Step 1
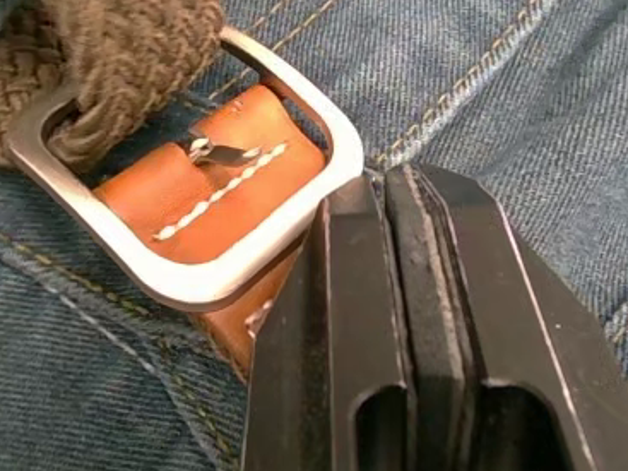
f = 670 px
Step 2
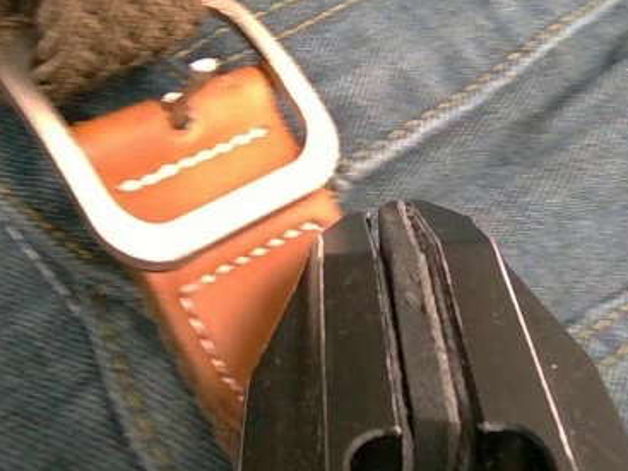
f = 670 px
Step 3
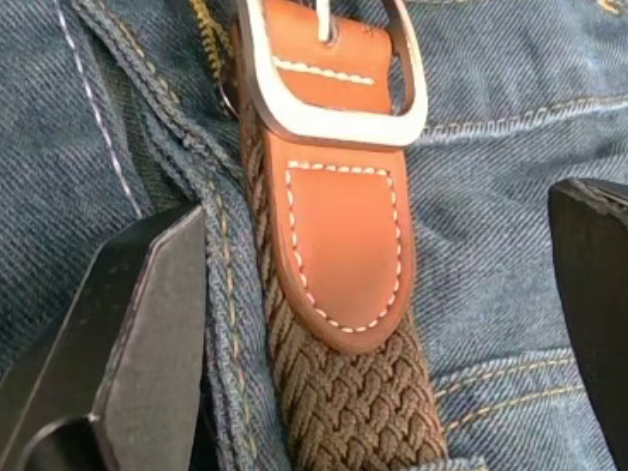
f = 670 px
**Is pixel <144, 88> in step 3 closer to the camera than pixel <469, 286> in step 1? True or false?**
false

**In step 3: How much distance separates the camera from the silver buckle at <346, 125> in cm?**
approximately 10.5 centimetres

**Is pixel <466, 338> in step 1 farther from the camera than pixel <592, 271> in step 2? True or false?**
false

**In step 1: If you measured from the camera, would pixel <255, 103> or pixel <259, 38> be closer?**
pixel <255, 103>

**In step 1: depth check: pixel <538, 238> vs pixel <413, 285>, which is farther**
pixel <538, 238>

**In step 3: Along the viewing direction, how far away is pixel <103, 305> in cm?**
approximately 7.2 centimetres

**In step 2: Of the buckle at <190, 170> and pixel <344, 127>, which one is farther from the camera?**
pixel <344, 127>

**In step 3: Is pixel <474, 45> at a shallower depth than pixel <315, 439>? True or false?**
false

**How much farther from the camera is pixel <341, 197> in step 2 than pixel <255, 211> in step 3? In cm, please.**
2.6 centimetres

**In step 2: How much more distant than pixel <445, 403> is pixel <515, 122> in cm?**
approximately 7.7 centimetres

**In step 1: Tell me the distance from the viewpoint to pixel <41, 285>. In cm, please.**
approximately 10.7 centimetres

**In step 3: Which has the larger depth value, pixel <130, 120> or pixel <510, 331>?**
pixel <510, 331>

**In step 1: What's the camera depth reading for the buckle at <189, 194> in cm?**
approximately 9.6 centimetres

